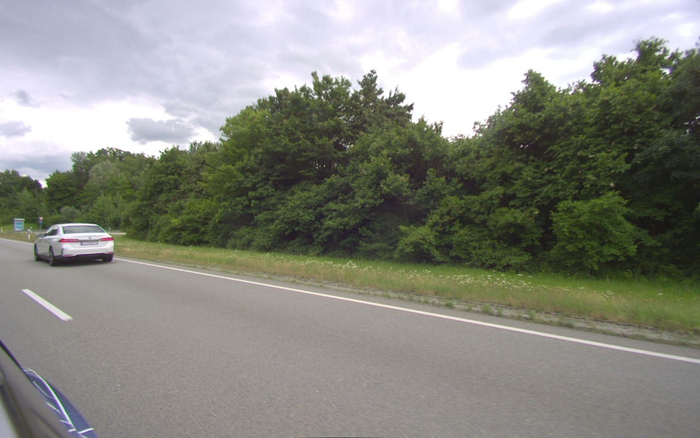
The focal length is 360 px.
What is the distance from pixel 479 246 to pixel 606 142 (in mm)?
5629

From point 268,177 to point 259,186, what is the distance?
290 cm

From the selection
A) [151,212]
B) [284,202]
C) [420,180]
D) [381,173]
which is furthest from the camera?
[151,212]

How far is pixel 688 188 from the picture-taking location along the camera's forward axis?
1178 cm

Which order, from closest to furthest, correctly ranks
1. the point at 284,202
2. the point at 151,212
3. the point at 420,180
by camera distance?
the point at 420,180 < the point at 284,202 < the point at 151,212

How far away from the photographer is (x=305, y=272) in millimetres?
10920

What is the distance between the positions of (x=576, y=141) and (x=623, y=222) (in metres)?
3.15

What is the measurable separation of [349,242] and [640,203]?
12.6 m

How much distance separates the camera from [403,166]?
18.5 m

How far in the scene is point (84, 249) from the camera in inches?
448

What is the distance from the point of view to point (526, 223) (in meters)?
13.5

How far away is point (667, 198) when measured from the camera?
11765 millimetres

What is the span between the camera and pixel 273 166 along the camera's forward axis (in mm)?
27038

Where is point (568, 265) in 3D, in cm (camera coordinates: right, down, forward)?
(764, 157, 1240)

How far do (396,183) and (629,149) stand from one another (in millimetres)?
8398

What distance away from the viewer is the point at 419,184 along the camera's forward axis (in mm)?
20342

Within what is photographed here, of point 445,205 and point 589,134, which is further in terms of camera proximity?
point 445,205

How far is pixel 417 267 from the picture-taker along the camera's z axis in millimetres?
15829

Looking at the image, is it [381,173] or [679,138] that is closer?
[679,138]

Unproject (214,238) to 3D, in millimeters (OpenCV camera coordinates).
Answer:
(-10830, 1672, 30411)

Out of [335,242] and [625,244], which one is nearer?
[625,244]

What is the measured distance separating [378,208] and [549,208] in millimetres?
8296

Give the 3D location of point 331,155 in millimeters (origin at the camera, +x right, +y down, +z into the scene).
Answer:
(-998, -4618, 27818)
